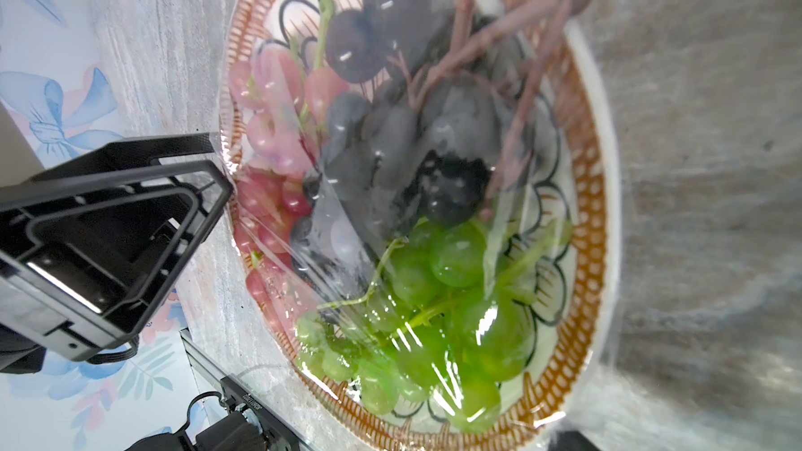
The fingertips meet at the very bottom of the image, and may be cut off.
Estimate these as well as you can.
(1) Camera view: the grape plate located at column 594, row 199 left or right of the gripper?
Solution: Right
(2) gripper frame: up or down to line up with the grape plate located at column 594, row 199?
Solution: Up
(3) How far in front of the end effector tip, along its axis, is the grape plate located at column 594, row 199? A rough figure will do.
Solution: 1 cm
